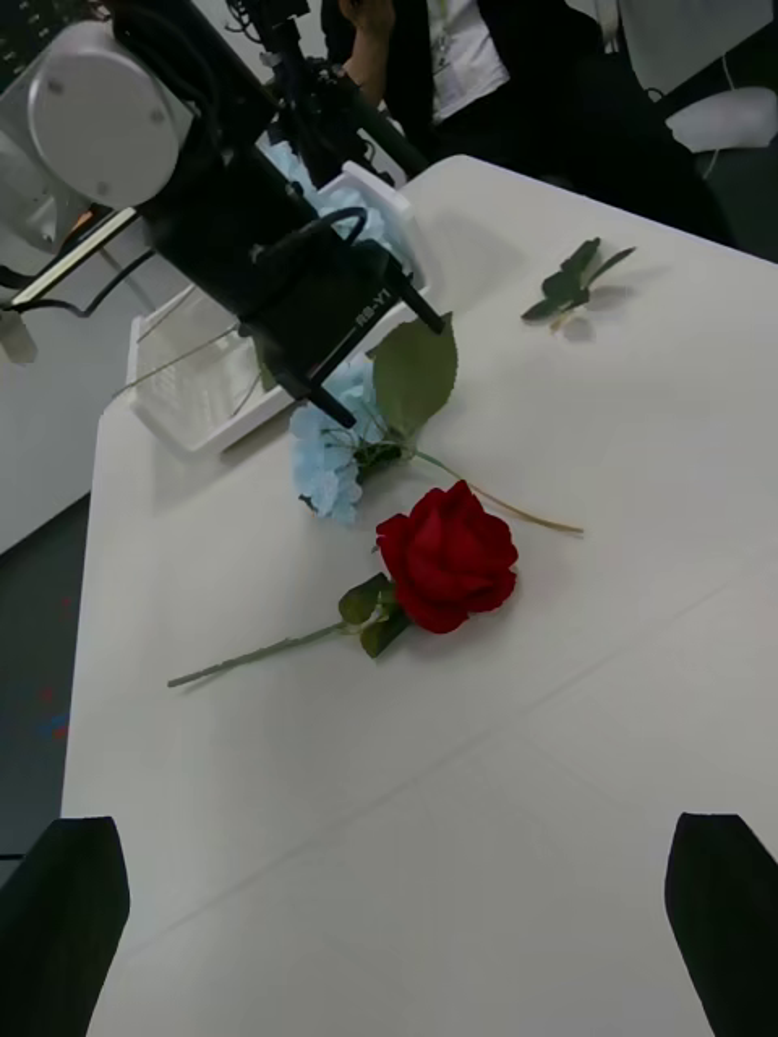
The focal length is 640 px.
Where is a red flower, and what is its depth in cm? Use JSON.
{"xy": [446, 559], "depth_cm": 40.6}
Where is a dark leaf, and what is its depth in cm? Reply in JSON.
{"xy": [355, 606], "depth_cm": 45.3}
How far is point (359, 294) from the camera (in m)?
0.423
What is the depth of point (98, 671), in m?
0.616
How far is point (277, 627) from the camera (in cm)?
52.6
